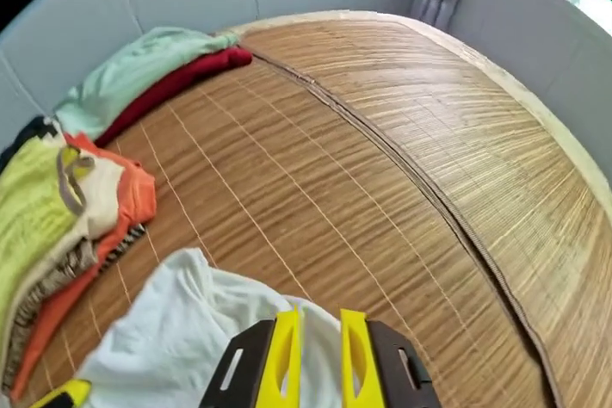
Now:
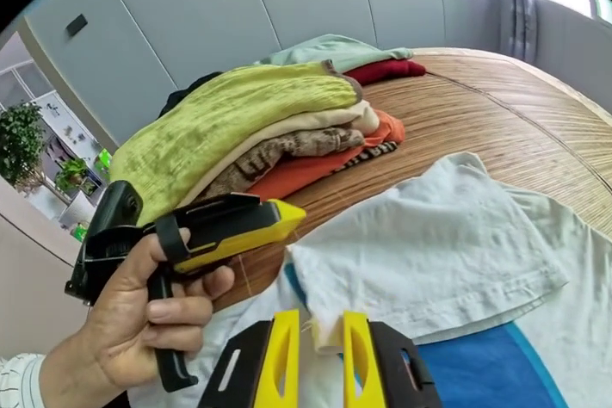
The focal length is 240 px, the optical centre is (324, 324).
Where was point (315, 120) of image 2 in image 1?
[46, 264]
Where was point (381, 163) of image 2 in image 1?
[127, 263]
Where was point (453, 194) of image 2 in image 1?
[157, 332]
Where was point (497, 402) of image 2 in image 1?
out of view
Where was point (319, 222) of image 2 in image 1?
[84, 354]
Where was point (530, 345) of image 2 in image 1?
out of view
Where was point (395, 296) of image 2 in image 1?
out of view
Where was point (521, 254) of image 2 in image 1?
hidden
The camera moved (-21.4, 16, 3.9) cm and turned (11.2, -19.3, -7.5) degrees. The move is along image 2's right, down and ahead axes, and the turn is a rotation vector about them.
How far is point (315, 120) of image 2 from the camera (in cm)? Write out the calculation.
Same point in image 1: (46, 264)
Lens distortion: too large to triangulate
Depth ≈ 20.5 cm
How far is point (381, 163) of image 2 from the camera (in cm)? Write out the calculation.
Same point in image 1: (127, 263)
Lens distortion: too large to triangulate
Depth ≈ 26.6 cm
